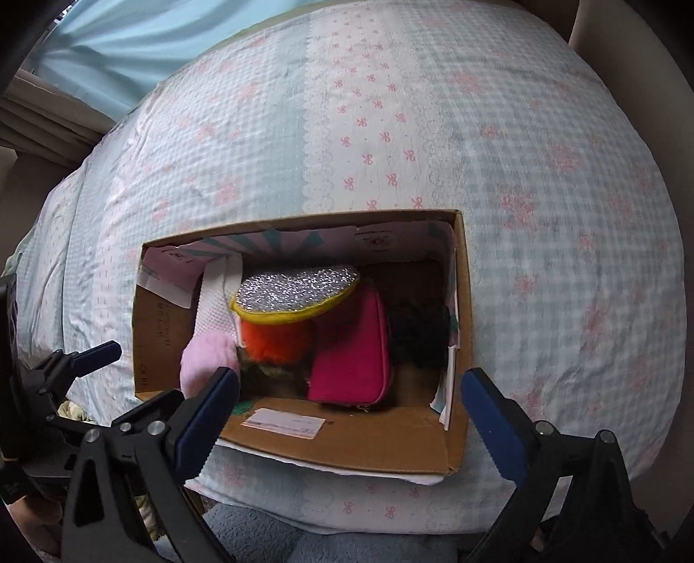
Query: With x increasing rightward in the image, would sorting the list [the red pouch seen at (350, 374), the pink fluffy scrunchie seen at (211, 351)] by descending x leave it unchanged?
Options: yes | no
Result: yes
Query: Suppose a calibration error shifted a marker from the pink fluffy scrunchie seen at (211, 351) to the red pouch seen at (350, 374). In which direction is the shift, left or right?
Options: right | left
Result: right
